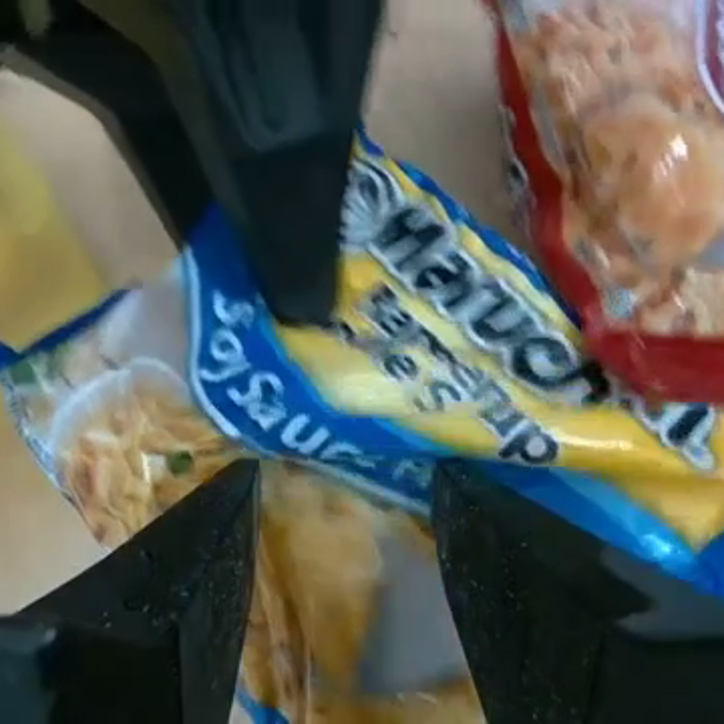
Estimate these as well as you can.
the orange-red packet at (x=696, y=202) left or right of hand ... right
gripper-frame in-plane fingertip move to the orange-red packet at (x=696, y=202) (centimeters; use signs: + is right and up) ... (7.8, 4.2)
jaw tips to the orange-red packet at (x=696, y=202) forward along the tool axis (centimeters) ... 4.5
